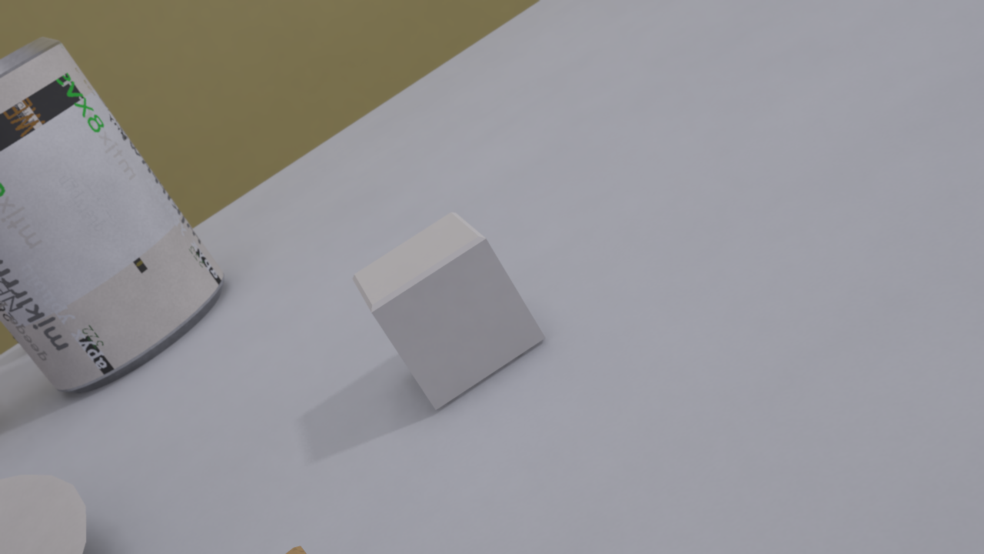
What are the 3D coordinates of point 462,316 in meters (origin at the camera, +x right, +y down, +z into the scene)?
(-0.006, 0.008, 0.234)

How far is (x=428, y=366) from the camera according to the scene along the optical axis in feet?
0.771

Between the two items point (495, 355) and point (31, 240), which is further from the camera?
point (31, 240)

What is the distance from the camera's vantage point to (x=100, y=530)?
11.06 inches

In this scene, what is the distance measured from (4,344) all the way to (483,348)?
1.919ft

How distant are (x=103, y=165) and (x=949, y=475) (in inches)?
12.24

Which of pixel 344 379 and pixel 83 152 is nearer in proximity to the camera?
pixel 344 379

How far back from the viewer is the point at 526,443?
0.208 metres

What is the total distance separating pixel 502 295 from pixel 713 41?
0.173 meters

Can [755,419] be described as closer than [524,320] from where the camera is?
Yes

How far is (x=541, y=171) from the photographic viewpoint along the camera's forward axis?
1.133 ft

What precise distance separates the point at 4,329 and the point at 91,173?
1.315 feet

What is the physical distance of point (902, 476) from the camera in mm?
149

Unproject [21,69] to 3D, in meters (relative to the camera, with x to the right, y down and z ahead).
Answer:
(-0.154, -0.068, 0.364)

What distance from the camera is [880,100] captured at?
0.259 m

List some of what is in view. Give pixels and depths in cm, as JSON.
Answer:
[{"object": "cube", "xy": [448, 308], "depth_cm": 23.3}]

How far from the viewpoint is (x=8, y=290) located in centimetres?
37.7

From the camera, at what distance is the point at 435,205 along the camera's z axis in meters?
0.374
